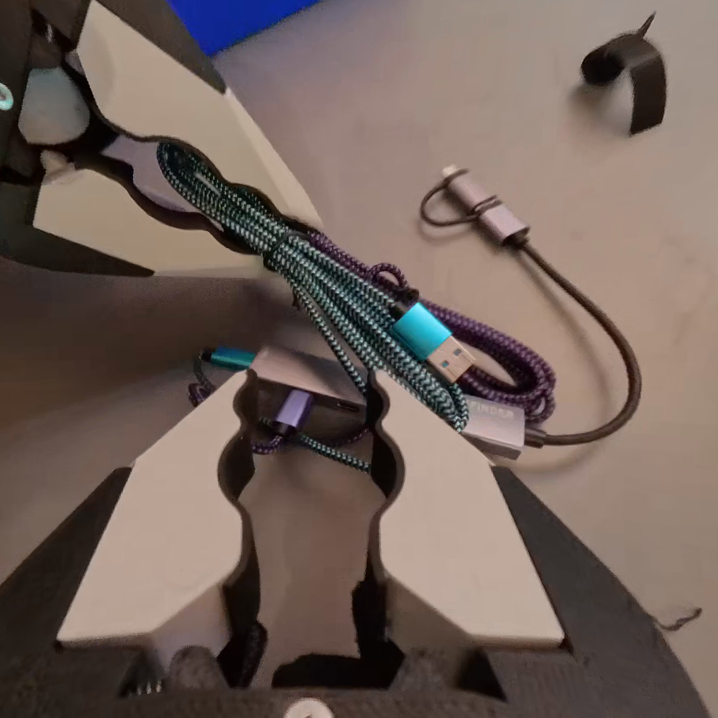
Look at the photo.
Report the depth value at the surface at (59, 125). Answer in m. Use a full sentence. The estimated depth of the surface at (59, 125) from the camera is 0.152 m.
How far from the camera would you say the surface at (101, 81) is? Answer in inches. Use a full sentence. The surface at (101, 81) sits 5.4 in from the camera.
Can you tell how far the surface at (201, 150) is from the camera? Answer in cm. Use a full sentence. Measured from the camera, the surface at (201, 150) is 15.7 cm away.
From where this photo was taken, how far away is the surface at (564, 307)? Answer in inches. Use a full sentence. From the viewpoint of this photo, the surface at (564, 307) is 8.6 in away.
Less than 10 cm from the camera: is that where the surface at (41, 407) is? nope
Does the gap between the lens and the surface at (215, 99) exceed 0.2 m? nope
